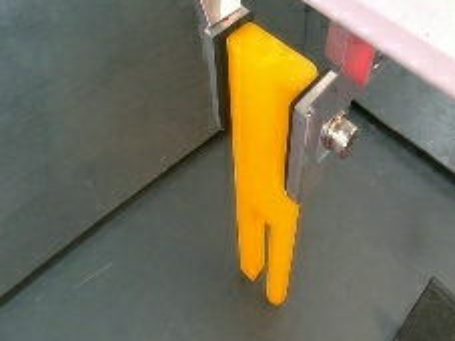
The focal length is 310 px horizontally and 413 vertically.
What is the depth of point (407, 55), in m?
0.064
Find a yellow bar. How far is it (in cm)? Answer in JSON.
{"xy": [267, 75], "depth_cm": 12.0}
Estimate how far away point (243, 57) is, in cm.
12.2
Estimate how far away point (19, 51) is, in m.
0.222
